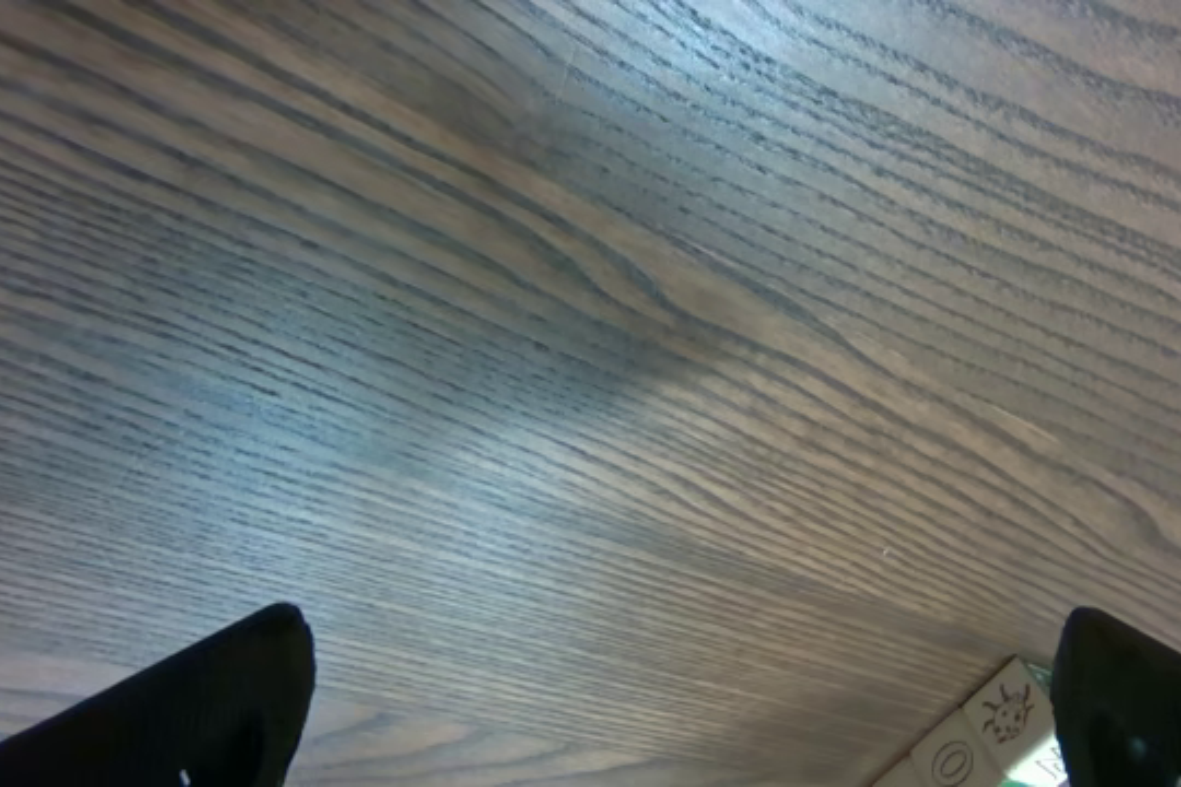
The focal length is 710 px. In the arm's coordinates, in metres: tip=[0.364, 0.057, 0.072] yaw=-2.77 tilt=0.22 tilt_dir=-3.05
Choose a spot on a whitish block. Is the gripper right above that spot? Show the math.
Whitish block: pixel (1007, 709)
Going straight down, the gripper lands at: (596, 370)
Offset right in the picture ~ 0.142 m
Offset up in the picture ~ -0.146 m
Picture right, in the arm's axes = (cos(yaw), sin(yaw)) = (cos(-2.77), sin(-2.77)) = (-0.932, -0.363)
Picture up, in the arm's axes = (-sin(yaw), cos(yaw)) = (0.363, -0.932)
Move = offset right * picture right + offset up * picture up = 0.142 * (-0.932, -0.363) + (-0.146) * (0.363, -0.932) = (-0.185, 0.085) m
New position = tip + move = (0.364, 0.057) + (-0.185, 0.085) = (0.179, 0.142) m
Length of the move = sqrt((-0.185)**2 + 0.085**2) = 0.204 m
Lined up (within 0.02 m)? 0.204 >= 0.02, so no
